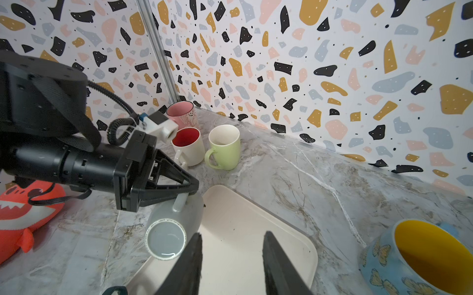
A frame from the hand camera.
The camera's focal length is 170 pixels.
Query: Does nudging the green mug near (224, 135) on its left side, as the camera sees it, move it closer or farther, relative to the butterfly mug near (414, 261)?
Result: Closer.
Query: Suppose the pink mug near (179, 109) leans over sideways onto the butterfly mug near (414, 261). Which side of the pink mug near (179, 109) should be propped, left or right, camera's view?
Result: Right.
